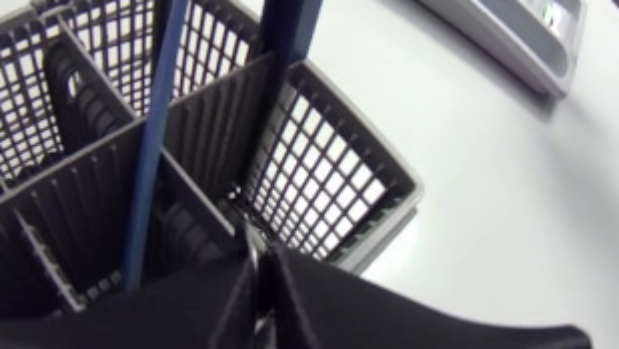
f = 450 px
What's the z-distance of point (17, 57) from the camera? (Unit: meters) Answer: 0.150 meters, roughly.
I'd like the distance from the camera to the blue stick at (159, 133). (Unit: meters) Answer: Roughly 0.132 meters.
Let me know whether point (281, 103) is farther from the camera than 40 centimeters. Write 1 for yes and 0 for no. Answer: 0
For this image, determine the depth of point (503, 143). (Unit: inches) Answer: About 14.0 inches from the camera.
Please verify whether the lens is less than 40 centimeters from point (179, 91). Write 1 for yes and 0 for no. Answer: 1
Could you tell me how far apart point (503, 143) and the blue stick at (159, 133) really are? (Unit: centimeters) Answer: Looks like 30.6 centimeters.
